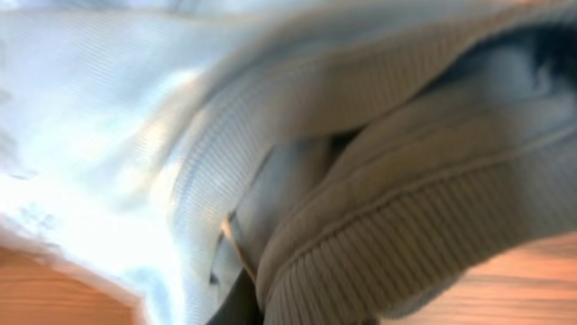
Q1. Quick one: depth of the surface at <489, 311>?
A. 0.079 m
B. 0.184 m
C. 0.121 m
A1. C

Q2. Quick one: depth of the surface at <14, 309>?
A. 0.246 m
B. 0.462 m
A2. A

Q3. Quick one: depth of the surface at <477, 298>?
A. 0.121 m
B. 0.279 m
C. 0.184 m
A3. A

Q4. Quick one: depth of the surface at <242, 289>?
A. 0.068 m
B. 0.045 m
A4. A

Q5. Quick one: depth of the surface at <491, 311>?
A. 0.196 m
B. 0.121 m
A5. B

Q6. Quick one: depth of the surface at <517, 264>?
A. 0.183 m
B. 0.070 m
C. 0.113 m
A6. C

